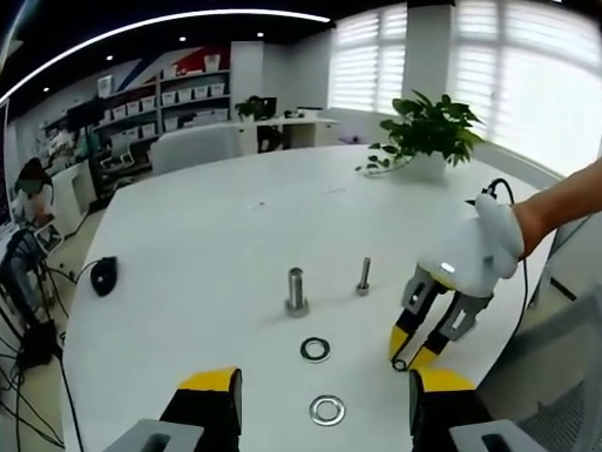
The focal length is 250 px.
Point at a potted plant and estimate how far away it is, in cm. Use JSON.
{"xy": [432, 136], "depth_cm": 76.8}
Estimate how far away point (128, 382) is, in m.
0.215
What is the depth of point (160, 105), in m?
2.645
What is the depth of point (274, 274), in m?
0.396
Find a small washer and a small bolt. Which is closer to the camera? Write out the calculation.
Small washer: at (312, 344), depth ~ 29.2 cm
Small bolt: at (362, 289), depth ~ 36.4 cm
Comparison: 29.2 < 36.4
Closer: small washer
